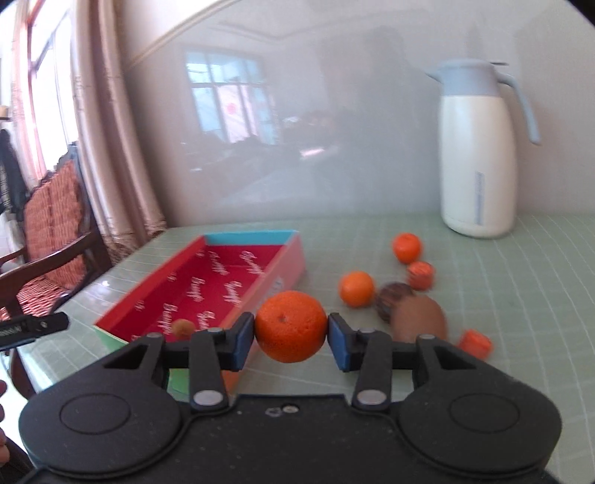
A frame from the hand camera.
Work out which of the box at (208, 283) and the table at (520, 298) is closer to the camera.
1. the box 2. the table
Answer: 2. the table
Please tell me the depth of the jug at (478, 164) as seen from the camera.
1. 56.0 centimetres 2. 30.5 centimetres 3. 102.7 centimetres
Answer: 2. 30.5 centimetres
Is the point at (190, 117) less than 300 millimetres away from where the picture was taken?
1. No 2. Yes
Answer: 1. No
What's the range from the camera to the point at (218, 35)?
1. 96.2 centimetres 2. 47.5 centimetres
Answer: 2. 47.5 centimetres
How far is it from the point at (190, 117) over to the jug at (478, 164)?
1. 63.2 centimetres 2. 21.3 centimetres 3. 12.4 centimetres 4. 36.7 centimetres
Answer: 1. 63.2 centimetres
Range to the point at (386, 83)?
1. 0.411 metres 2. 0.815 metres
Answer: 1. 0.411 metres
